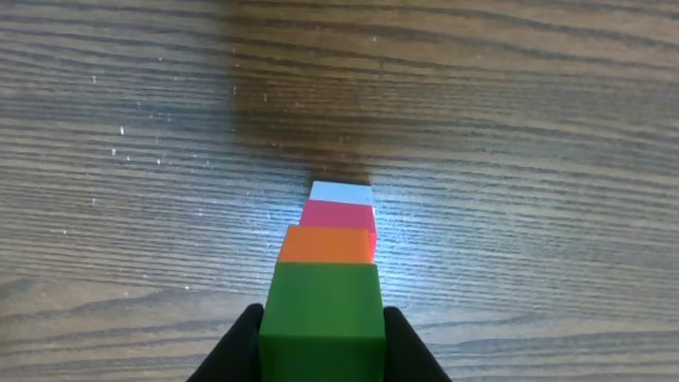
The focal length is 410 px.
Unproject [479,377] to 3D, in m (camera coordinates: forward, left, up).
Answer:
(0.213, -0.074, -0.099)

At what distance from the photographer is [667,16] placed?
15.8 centimetres

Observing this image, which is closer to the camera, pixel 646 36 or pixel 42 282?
pixel 646 36

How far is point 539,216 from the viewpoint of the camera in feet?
0.603

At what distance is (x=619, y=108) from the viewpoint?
0.552 ft

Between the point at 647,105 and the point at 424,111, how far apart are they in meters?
0.089

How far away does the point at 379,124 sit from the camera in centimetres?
17.1

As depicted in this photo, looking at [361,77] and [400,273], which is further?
[400,273]

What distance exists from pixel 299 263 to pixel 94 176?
132mm

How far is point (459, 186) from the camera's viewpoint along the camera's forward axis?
7.07 inches

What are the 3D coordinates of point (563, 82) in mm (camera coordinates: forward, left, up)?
(165, -89, 43)

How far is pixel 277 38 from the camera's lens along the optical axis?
6.34 inches

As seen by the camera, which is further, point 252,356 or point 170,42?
point 170,42

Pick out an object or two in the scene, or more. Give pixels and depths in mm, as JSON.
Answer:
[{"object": "green cube", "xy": [323, 305], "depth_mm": 87}]

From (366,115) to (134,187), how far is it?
110 mm

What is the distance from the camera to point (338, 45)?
0.162 m

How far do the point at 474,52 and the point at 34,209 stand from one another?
21.0cm

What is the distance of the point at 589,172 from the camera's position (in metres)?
0.177
